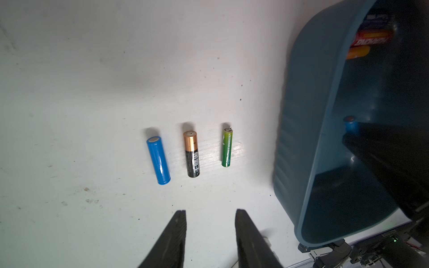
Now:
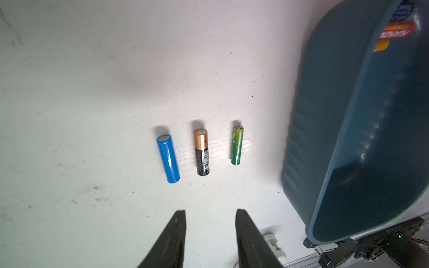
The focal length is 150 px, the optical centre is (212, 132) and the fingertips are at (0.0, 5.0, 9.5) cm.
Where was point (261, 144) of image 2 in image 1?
[251, 146]
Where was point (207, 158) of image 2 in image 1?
[197, 160]
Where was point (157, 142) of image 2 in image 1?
[147, 144]
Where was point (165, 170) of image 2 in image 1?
[155, 172]
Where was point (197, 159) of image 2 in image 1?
[187, 161]
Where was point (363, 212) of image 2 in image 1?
[353, 214]
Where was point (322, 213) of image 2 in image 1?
[311, 214]
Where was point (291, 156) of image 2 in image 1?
[280, 158]
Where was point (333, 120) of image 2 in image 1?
[314, 121]
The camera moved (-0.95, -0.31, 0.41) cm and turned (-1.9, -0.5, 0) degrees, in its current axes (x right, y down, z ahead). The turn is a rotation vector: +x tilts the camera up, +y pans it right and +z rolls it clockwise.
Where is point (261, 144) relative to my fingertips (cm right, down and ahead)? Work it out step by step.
Same point in image 1: (251, 146)
Lens distortion: small
With the camera's turn undone = (251, 146) rotated by (1.9, 0.5, 0) degrees = (252, 141)
Shift in x = 252 - 261 = -9 px, too small to triangulate
Depth by eye: about 17.9 cm
Right of the camera = (x - centre x) * depth / focal length = (261 - 212) * 17.9 / 150 = 5.8 cm
Down from the camera = (y - centre y) * depth / focal length = (144 - 132) * 17.9 / 150 = 1.4 cm
From the fingertips = (right, down, depth) - fingertips = (5.8, 1.4, 17.9) - (0.0, 5.0, 9.5) = (5.8, -3.6, 8.4) cm
Between the fingers? no
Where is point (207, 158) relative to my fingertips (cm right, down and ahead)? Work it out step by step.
Same point in image 1: (197, 160)
Lens distortion: small
With the camera's turn undone = (197, 160) rotated by (1.9, 0.5, 0) degrees = (198, 155)
Shift in x = 198 - 207 = -9 px, too small to triangulate
Depth by eye: about 15.5 cm
Right of the camera: about -0.6 cm
Down from the camera: about 2.5 cm
From the fingertips = (right, down, depth) - fingertips = (-0.6, 2.5, 15.5) - (0.0, 5.0, 9.5) = (-0.6, -2.5, 6.0) cm
Between the fingers? no
